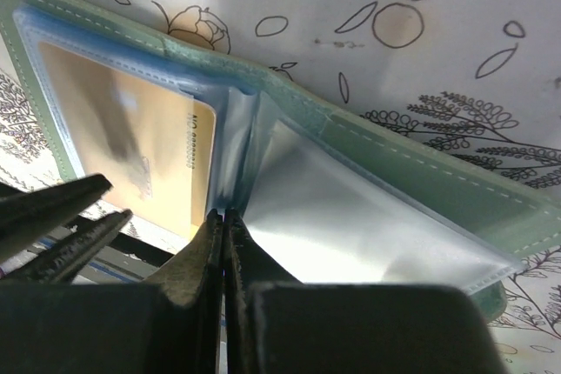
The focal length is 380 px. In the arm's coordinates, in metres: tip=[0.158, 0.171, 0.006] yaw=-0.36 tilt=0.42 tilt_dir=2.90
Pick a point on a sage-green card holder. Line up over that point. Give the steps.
Sage-green card holder: at (525, 222)
Spot straight below the gripper: (228, 207)
Offset right in the picture ≈ 0.081 m
Offset up in the picture ≈ 0.050 m (as if seen from straight overhead; perspective puts the point's pixel below the landing spot)
Picture right, in the arm's axes = (cos(yaw), sin(yaw)) = (cos(-0.36), sin(-0.36)) = (0.936, -0.352)
Picture up, in the arm's axes = (-sin(yaw), cos(yaw)) = (0.352, 0.936)
Move = offset right × picture right + offset up × picture up = 0.081 × (0.936, -0.352) + 0.050 × (0.352, 0.936) = (0.093, 0.018) m
New position = tip + move = (0.158, 0.171) + (0.093, 0.018) = (0.251, 0.189) m
Distance to move = √(0.093² + 0.018²) = 0.095 m
Lined up before the move (within 0.02 m)? 0.095 ≥ 0.02, so no
